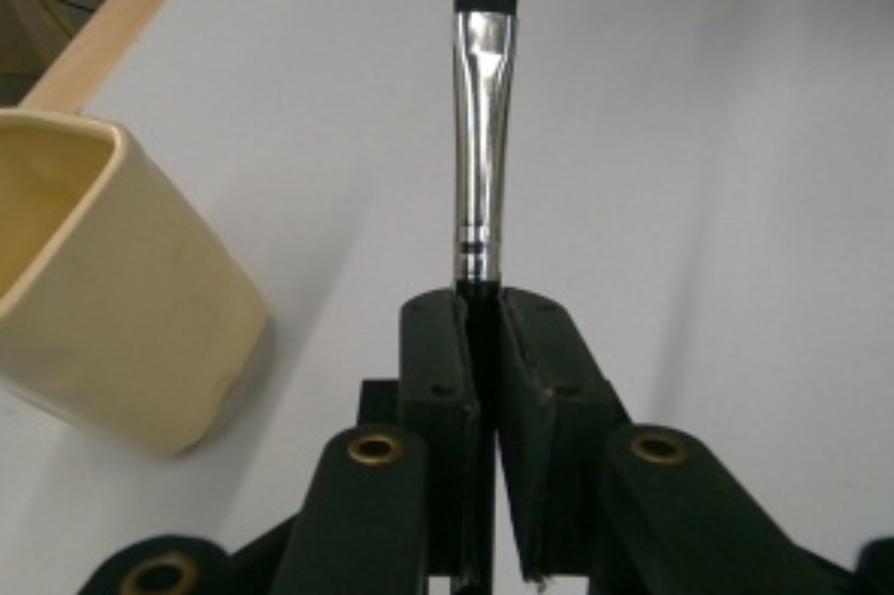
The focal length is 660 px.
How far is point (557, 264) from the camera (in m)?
0.269
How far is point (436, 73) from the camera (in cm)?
34.8
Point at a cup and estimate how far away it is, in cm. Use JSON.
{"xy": [40, 258], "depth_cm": 18.0}
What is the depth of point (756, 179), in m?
0.265
